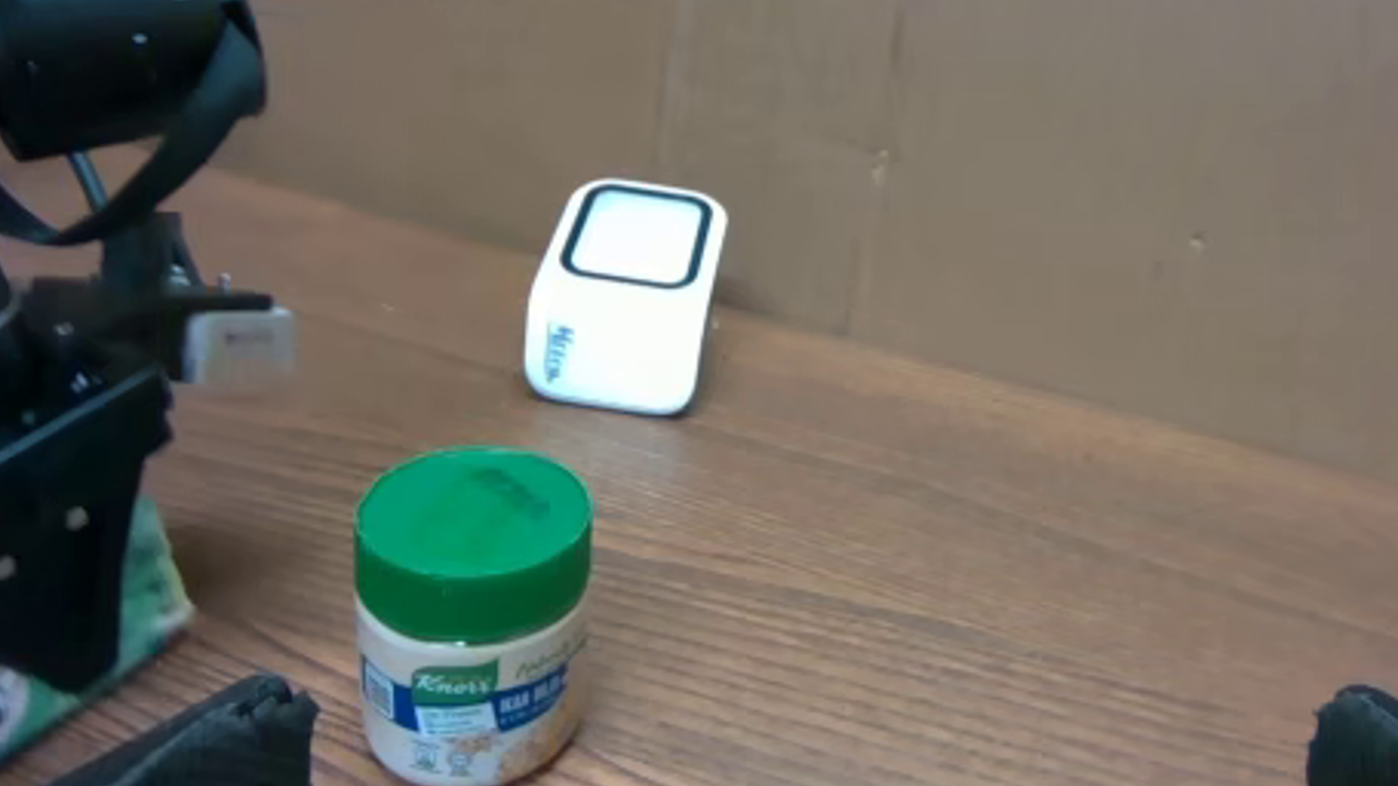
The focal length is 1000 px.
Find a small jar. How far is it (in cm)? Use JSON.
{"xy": [471, 551], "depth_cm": 26.6}
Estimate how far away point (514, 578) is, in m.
0.261
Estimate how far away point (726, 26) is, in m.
0.614
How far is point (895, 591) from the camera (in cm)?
42.3
